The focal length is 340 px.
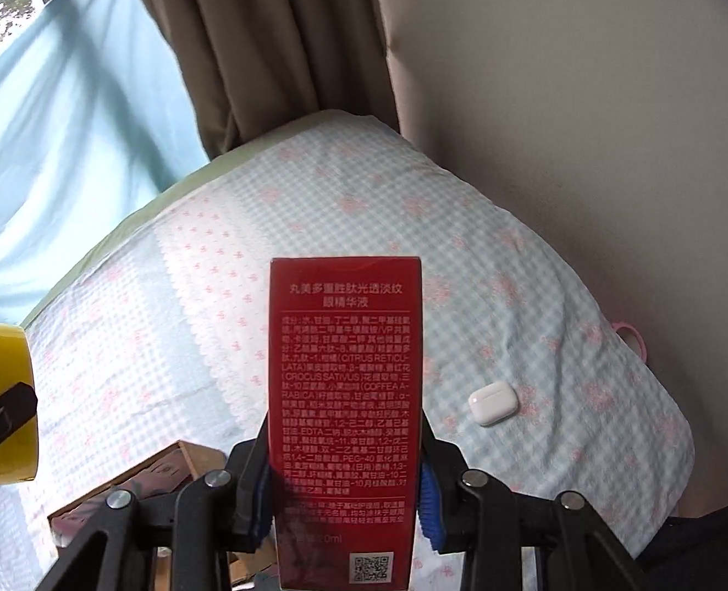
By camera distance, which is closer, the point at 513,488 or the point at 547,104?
the point at 513,488

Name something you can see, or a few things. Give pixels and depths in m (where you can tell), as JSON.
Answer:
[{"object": "pink ring", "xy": [632, 336]}, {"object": "box", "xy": [161, 467], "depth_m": 0.314}, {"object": "beige wall", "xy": [563, 146], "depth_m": 0.492}, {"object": "tall red carton", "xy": [346, 393], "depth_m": 0.086}]

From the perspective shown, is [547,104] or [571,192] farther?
[571,192]

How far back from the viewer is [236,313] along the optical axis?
0.487m

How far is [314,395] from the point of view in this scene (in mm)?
86

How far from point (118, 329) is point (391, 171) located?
23.09 inches

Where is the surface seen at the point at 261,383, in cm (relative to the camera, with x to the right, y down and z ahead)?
(-13.8, 11.8, 43.0)

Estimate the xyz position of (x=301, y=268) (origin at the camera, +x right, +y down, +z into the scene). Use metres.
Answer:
(-0.017, -0.008, 0.091)

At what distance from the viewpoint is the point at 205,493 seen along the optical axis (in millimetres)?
63

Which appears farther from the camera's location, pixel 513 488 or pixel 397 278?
pixel 513 488

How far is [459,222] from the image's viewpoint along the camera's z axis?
0.527m

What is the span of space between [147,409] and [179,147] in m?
0.765

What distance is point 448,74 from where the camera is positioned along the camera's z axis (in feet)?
2.010

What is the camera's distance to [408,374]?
0.087 metres

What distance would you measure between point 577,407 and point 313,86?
0.876 m

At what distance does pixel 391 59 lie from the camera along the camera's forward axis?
71.5cm

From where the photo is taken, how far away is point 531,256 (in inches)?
18.91

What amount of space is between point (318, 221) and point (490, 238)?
28.2 cm
